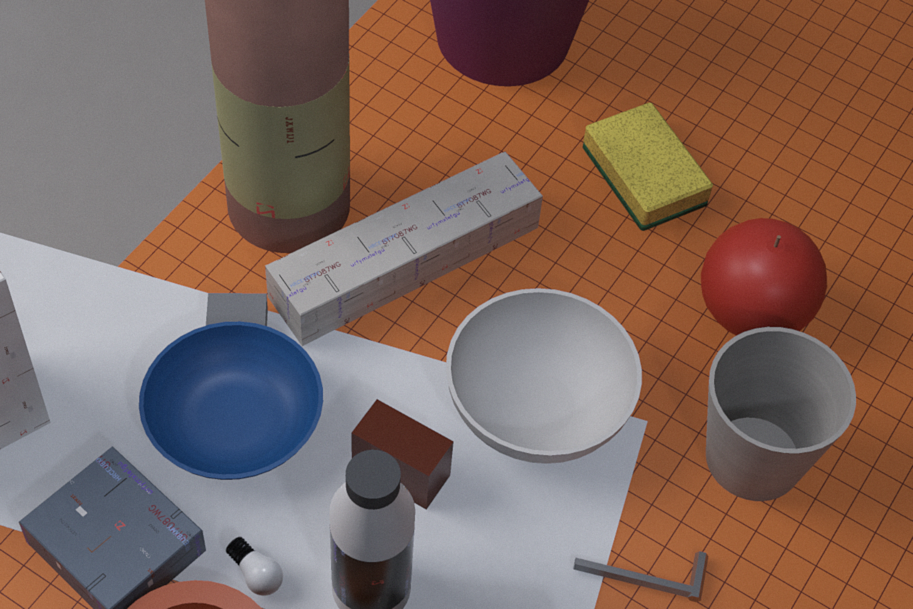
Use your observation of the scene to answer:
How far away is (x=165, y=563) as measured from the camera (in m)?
0.972

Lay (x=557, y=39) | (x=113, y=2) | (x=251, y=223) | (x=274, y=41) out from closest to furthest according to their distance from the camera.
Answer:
(x=274, y=41) < (x=251, y=223) < (x=557, y=39) < (x=113, y=2)

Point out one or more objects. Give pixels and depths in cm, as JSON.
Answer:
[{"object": "box", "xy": [113, 534], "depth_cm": 97.9}, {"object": "hex key", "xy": [650, 580], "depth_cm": 100.3}]

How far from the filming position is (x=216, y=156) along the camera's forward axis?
2.064 metres

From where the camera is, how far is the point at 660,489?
104.9 centimetres

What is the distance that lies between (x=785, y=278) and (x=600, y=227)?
159 mm

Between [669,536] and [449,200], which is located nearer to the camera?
[669,536]

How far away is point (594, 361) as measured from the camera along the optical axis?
3.548 feet

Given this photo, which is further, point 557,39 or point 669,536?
point 557,39

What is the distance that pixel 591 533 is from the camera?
3.372 ft

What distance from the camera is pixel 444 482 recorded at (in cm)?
104.1

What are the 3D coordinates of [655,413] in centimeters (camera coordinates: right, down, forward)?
(13.2, 7.3, 108.0)

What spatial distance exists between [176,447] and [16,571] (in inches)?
4.85

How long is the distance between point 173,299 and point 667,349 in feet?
1.118

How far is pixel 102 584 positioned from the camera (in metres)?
0.960

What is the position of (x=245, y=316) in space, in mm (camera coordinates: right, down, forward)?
(-142, 8, 1086)

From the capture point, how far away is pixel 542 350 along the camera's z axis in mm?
1093

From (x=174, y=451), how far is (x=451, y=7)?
384 mm
